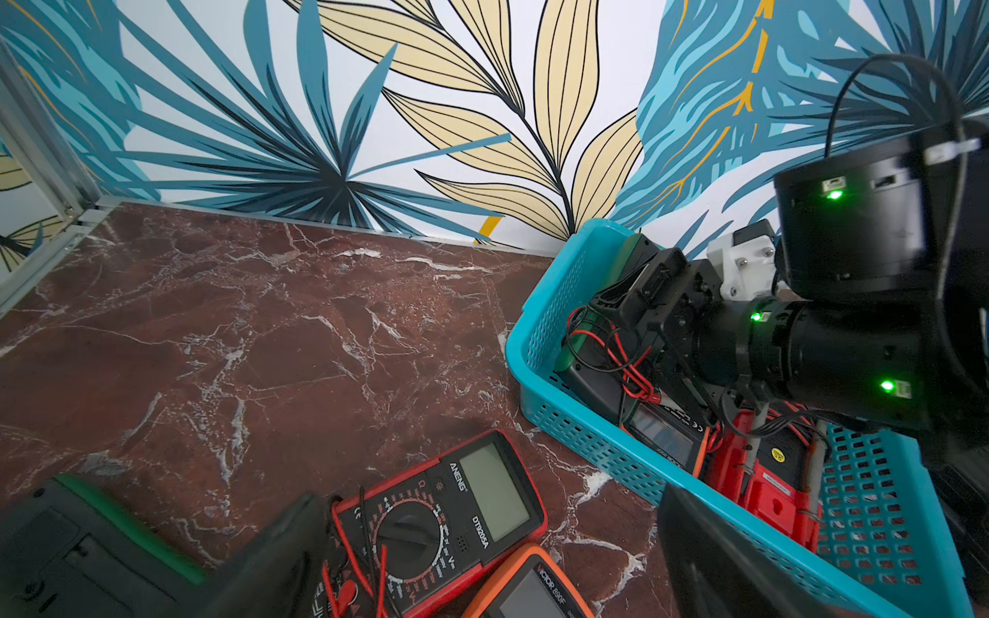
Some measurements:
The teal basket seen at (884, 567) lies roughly 15 in from the fingertips.
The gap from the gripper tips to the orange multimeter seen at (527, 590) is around 8 in.
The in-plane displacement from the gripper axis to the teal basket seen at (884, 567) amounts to 12 in to the right and 8 in down.
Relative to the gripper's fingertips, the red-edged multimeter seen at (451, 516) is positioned 1 in to the left, 6 in down and 4 in forward.
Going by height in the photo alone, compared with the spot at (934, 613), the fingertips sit higher.
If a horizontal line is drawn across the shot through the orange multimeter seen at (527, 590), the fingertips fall above it.
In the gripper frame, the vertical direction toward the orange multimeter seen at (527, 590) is down.
